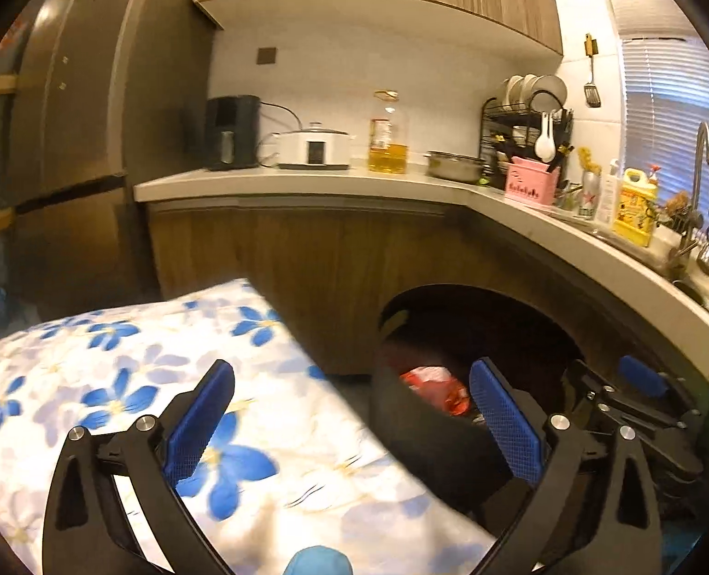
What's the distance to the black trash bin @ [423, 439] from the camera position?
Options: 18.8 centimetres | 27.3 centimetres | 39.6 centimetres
18.8 centimetres
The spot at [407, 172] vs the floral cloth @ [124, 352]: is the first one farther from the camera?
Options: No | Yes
Yes
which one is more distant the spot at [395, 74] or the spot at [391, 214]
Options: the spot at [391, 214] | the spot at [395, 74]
the spot at [395, 74]
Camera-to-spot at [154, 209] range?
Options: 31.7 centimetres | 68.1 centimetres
68.1 centimetres
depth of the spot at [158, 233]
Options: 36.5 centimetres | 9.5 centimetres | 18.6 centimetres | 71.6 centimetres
71.6 centimetres
